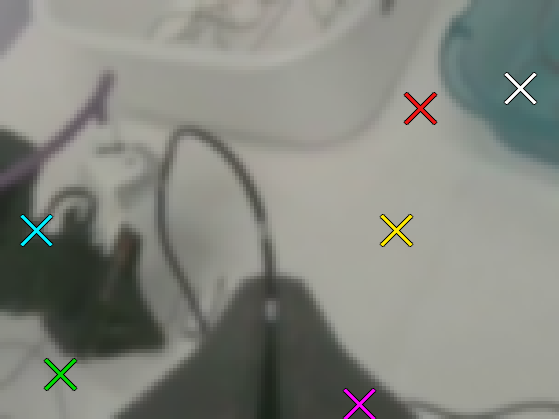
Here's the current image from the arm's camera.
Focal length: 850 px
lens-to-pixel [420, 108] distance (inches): 30.3
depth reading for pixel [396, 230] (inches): 27.8
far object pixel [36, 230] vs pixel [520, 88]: pixel [520, 88]
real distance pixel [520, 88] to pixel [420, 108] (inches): 3.5
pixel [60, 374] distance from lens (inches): 28.6
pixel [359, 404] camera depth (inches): 3.5
